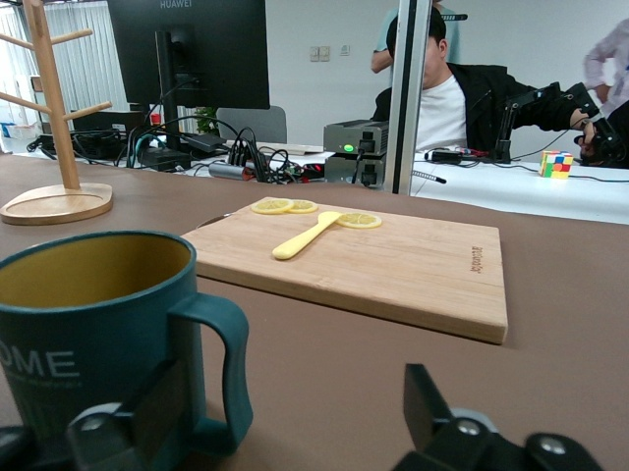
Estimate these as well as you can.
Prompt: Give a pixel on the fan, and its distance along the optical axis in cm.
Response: I don't see the fan anywhere in the frame.

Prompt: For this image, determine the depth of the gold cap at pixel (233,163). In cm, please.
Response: I don't see a gold cap.

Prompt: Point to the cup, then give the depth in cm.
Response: (93,324), 12.9 centimetres

